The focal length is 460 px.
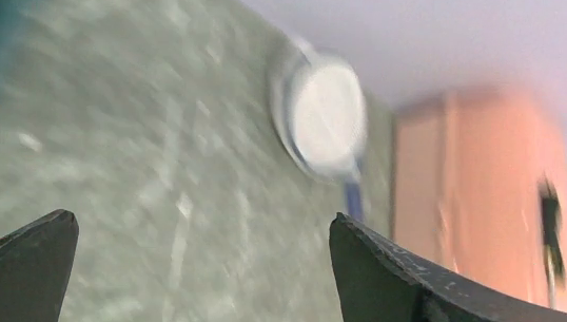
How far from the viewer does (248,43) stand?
0.61m

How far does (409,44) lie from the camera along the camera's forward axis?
664 mm

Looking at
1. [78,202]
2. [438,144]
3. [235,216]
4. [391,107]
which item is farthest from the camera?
[391,107]

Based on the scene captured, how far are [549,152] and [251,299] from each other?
1.757 ft

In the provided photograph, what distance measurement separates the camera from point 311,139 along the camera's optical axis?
0.62m

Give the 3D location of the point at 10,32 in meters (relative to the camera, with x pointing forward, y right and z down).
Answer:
(0.378, -0.245, -0.116)

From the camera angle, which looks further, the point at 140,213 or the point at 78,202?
the point at 140,213

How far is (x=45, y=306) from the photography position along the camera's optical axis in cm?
11.5

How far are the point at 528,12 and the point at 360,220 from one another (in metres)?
0.35

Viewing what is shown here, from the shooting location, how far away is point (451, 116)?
0.78 metres

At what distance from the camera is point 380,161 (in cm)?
81.2

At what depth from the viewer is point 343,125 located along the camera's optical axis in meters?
0.66

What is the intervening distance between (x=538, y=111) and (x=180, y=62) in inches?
22.62

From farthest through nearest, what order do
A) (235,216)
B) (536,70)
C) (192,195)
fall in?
(536,70), (235,216), (192,195)

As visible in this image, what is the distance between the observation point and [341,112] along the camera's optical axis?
659 mm

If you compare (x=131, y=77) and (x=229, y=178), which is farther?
(x=229, y=178)

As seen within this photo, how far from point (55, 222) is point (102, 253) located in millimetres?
323

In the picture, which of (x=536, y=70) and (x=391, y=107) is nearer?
(x=536, y=70)

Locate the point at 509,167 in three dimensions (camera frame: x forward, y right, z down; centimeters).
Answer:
(70.4, 32.2, 1.0)

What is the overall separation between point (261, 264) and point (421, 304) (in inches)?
19.69

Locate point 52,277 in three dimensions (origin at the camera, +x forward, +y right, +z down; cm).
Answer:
(11.9, -6.5, 3.3)

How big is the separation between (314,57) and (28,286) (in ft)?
1.78

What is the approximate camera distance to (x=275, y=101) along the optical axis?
60.3 cm
